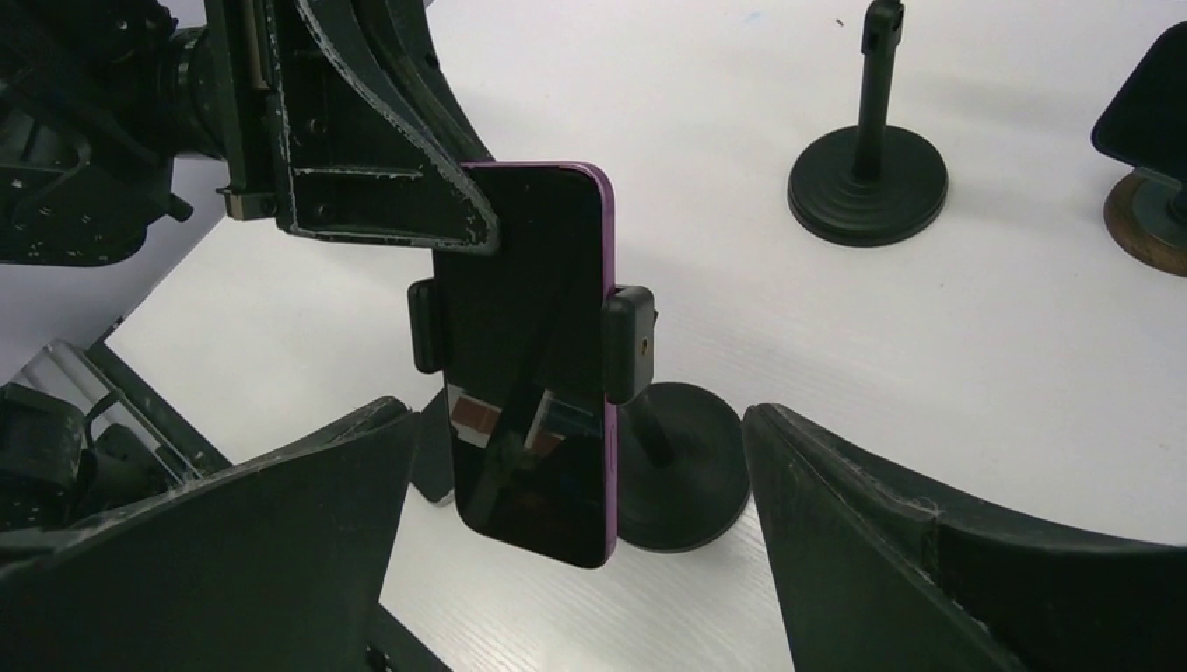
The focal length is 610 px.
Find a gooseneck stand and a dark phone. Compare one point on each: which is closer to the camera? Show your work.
Gooseneck stand: pixel (682, 458), depth ≈ 38.8 cm
Dark phone: pixel (1140, 133), depth ≈ 34.4 cm
Compare the depths: 34.4 < 38.8
Answer: dark phone
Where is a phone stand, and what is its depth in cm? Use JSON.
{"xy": [867, 182], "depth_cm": 44.9}
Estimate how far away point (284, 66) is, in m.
0.199
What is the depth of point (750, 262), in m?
0.462
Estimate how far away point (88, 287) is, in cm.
66.6
